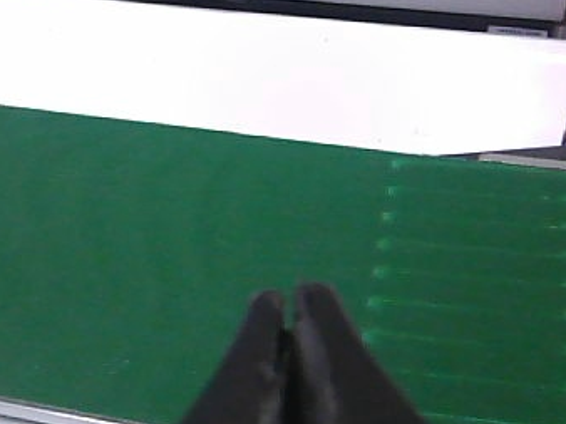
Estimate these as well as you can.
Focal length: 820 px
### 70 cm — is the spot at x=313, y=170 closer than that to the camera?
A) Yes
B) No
A

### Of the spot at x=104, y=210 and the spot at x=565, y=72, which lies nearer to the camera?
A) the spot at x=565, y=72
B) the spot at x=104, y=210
B

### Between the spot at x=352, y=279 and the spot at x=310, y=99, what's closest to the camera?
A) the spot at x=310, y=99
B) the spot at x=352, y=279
B

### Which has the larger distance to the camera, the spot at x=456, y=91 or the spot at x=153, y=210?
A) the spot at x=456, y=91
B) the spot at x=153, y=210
A

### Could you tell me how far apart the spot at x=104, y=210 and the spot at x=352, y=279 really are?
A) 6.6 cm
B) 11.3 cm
B

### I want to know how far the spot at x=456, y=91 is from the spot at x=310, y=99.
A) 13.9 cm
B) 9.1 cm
B

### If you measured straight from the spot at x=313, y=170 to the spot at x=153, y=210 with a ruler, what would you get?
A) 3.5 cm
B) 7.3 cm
B

